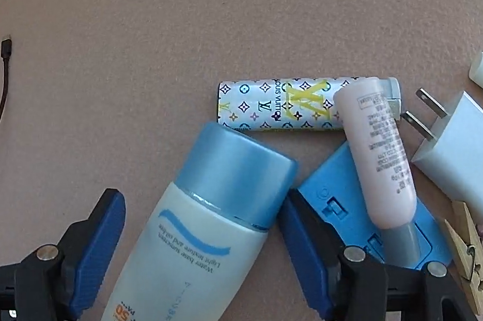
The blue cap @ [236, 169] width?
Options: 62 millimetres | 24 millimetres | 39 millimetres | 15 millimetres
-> 39 millimetres
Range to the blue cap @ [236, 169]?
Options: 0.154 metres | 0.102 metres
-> 0.102 metres
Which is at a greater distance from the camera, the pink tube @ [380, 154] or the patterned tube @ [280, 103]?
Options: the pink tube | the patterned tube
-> the patterned tube
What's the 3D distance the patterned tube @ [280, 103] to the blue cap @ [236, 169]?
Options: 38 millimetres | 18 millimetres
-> 38 millimetres
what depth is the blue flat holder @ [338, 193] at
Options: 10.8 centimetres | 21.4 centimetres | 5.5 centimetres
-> 10.8 centimetres
